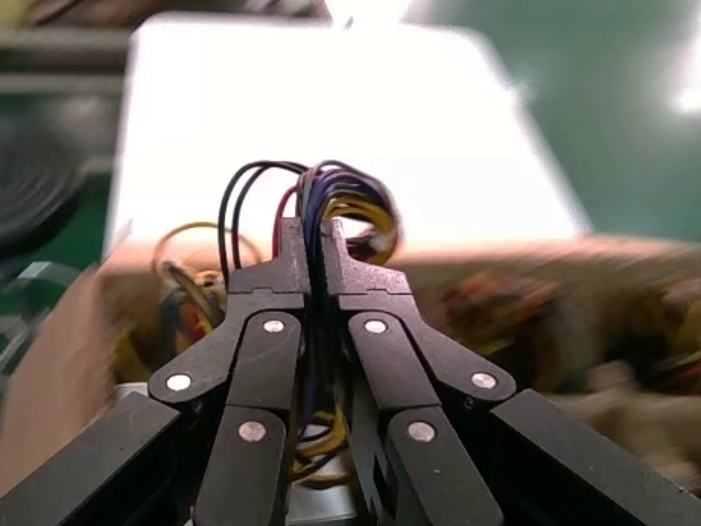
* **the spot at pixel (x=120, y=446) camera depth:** 8.4 cm
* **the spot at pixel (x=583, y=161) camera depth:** 193.4 cm
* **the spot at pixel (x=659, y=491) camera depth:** 8.4 cm
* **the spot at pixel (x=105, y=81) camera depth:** 134.4 cm
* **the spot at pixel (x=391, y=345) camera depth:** 11.1 cm
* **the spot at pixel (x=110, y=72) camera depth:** 136.6 cm
